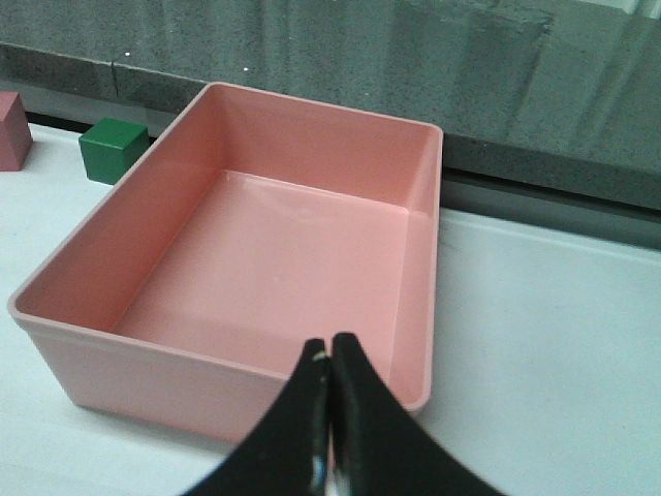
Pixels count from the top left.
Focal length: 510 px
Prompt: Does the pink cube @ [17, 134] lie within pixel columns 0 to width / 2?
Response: Yes

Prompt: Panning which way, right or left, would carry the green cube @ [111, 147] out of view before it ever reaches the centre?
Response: Right

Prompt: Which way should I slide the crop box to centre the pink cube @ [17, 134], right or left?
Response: Left

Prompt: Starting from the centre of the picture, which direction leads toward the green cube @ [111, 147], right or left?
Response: Left

